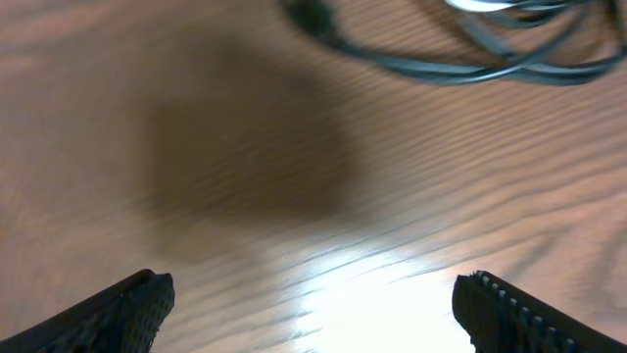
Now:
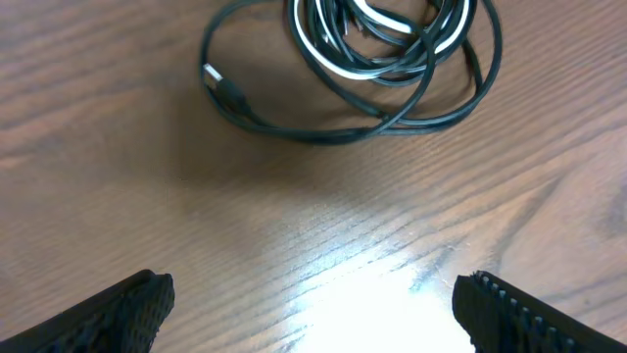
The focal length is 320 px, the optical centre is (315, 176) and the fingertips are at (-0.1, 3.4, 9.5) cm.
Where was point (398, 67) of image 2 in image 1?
[528, 3]
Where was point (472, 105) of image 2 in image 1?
[616, 63]
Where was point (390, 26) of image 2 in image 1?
out of view
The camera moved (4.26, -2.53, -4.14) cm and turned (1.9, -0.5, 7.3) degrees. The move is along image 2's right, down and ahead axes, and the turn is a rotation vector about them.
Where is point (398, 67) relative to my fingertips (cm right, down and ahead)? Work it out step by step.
Same point in image 1: (528, 3)
Lens distortion: small
Without the rotation = (528, 3) rotated by (-1.9, 0.5, -7.3) degrees = (505, -10)
Parallax in x = 505 - 398 = 107 px
Pixels from centre = 505 - 315 = 190 px
Depth = (focal length · move right - pixels from centre · move ahead) / parallax = (320 · 4.26 - 190 · (-4.14)) / 107 = (1363.2 - (-786.6)) / 107 = 2149.8 / 107 = 20.1 cm
Right of the camera = (x - centre x) · depth / focal length = (398 - 315) · 20.1 / 320 = 5.2 cm
Down from the camera = (y - centre y) · depth / focal length = (67 - 176) · 20.1 / 320 = -6.8 cm
From the fingertips = (right, down, depth) - fingertips = (5.2, -6.8, 20.1) - (-0.1, 3.4, 9.5) = (5.3, -10.2, 10.6) cm
Would closing now pinch that exact spot? no
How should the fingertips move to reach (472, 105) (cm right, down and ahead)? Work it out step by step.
Same point in image 1: (616, 63)
Lens distortion: small
Without the rotation = (616, 63) rotated by (-1.9, 0.5, -7.3) degrees = (601, 37)
Parallax in x = 601 - 472 = 129 px
Pixels from centre = 601 - 315 = 286 px
Depth = (focal length · move right - pixels from centre · move ahead) / parallax = (320 · 4.26 - 286 · (-4.14)) / 129 = (1363.2 - (-1184.04)) / 129 = 2547.24 / 129 = 19.7 cm
Right of the camera = (x - centre x) · depth / focal length = (472 - 315) · 19.7 / 320 = 9.7 cm
Down from the camera = (y - centre y) · depth / focal length = (105 - 176) · 19.7 / 320 = -4.4 cm
From the fingertips = (right, down, depth) - fingertips = (9.7, -4.4, 19.7) - (-0.1, 3.4, 9.5) = (9.8, -7.8, 10.2) cm
Would closing now pinch that exact spot? no
